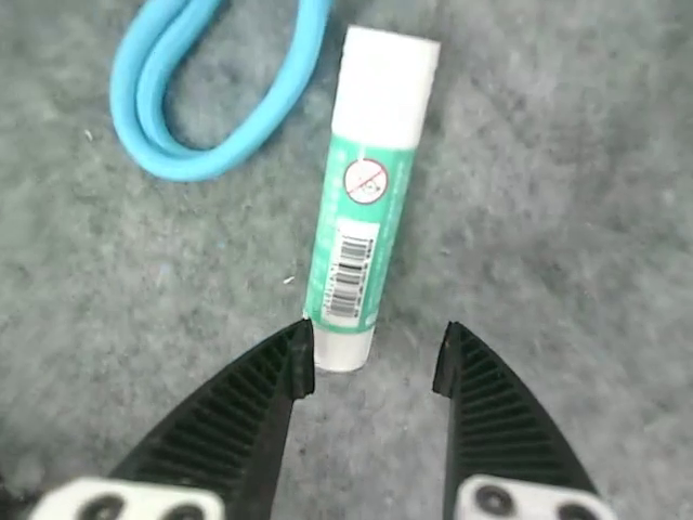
Any idea how wide the green-and-white glue stick at x=368, y=184 is, in centimetres? Round it. Number only.

2

Give an estimate of the overall length of the green-and-white glue stick at x=368, y=184. Measure in centimetres. Round it. Number only.

8

need distance the green-and-white glue stick at x=368, y=184 to the strap at x=206, y=165
Measure in centimetres. Round it. Number only.

4

